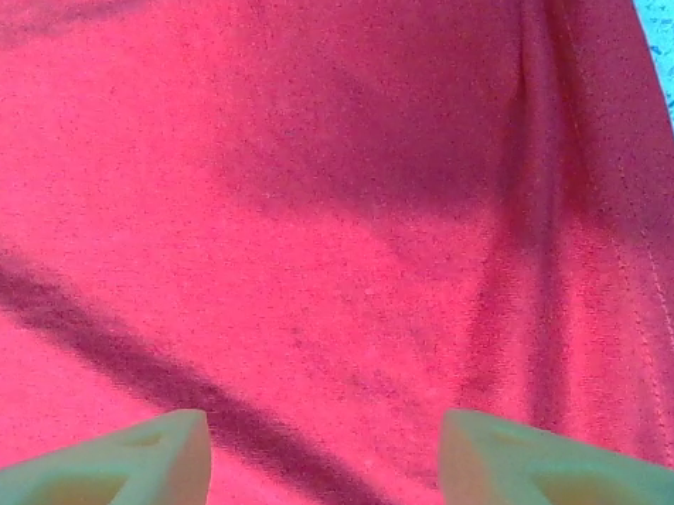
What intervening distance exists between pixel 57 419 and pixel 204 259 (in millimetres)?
72

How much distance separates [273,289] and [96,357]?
60 mm

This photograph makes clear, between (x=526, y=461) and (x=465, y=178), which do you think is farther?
(x=465, y=178)

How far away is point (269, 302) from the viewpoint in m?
0.16

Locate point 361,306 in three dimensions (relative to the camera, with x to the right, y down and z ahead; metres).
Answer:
(0.007, 0.015, 0.156)

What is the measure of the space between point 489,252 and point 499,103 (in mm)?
39

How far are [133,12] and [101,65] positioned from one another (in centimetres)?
1.8

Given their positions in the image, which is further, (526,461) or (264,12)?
(264,12)

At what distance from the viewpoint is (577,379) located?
151 millimetres

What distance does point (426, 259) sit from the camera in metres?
0.15

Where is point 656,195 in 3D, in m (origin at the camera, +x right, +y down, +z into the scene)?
(0.081, -0.015, 0.143)

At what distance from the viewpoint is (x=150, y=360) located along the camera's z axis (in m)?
0.17

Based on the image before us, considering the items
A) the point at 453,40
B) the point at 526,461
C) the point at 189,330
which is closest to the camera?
the point at 526,461

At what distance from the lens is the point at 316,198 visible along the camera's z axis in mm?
153

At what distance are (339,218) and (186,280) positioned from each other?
0.05 metres

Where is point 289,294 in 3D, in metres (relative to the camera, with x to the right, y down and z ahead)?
(-0.014, 0.012, 0.158)

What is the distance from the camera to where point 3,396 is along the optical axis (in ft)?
0.57

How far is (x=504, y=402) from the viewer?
0.506ft

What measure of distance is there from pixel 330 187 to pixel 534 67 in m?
0.06

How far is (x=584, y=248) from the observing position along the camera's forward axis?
5.76 inches

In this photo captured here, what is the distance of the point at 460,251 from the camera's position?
0.493 feet

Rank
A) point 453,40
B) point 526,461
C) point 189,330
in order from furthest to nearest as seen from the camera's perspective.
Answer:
point 189,330 → point 453,40 → point 526,461

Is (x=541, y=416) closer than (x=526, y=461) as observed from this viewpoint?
No
